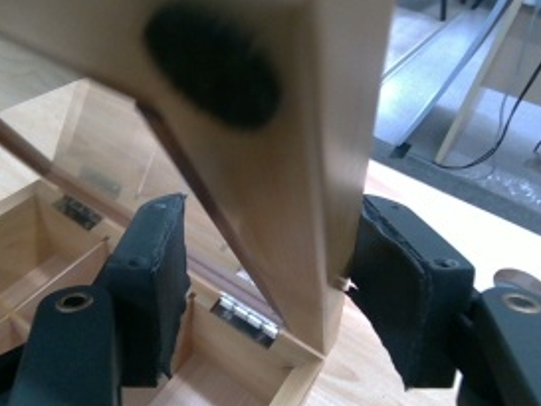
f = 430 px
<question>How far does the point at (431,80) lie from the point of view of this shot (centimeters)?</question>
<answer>226.5 centimeters</answer>
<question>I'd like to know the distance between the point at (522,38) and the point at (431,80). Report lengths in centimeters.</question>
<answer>92.6 centimeters</answer>
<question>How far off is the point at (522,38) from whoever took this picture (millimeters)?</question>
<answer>1351 millimeters</answer>
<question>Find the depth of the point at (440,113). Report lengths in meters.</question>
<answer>1.968 meters</answer>
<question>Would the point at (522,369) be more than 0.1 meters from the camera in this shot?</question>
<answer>No</answer>
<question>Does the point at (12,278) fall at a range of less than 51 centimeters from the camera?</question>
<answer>Yes</answer>
